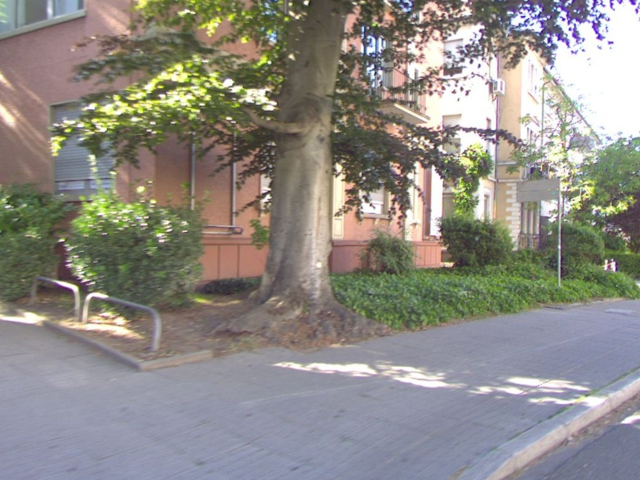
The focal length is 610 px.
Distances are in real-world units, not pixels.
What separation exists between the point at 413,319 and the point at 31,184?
748 cm

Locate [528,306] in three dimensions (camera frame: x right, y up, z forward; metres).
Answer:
(4.51, -1.39, 13.73)

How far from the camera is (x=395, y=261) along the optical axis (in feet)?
47.1

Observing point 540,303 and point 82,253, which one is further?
point 540,303

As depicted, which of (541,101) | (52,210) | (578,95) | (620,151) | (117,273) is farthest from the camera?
(541,101)

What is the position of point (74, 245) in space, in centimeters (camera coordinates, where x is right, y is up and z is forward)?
(-325, -7, 783)

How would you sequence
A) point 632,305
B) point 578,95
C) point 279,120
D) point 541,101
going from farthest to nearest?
point 541,101 → point 578,95 → point 632,305 → point 279,120

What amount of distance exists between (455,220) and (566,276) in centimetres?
327

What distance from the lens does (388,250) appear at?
14.7m

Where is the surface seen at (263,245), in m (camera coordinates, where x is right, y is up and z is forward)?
(-0.87, -0.08, 9.35)

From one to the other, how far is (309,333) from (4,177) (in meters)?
7.00

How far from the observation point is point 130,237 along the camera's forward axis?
27.3 ft

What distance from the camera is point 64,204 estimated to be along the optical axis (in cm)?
1140

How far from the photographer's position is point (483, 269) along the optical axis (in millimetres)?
16894

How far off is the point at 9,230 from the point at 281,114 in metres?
5.27

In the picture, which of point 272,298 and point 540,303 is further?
point 540,303

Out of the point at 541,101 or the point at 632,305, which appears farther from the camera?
the point at 541,101

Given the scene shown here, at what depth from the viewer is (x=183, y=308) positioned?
8.83 m

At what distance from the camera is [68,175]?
1240 centimetres

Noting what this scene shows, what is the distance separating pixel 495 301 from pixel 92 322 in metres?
8.06

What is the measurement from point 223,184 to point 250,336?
18.5ft

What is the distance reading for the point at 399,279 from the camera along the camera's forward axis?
1301 cm

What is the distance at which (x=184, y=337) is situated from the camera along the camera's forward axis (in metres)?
7.48
